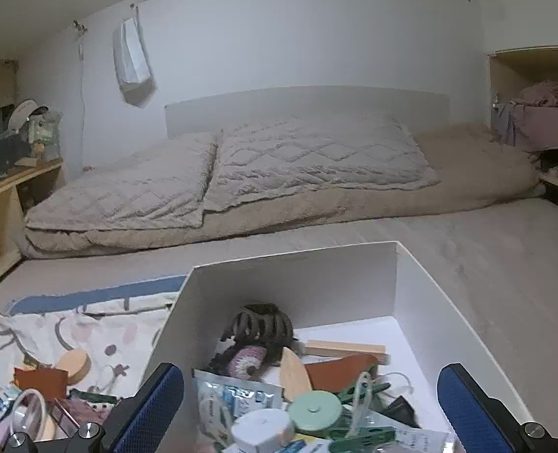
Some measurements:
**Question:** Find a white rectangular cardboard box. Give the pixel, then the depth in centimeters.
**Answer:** x=422, y=285, 28.5 cm

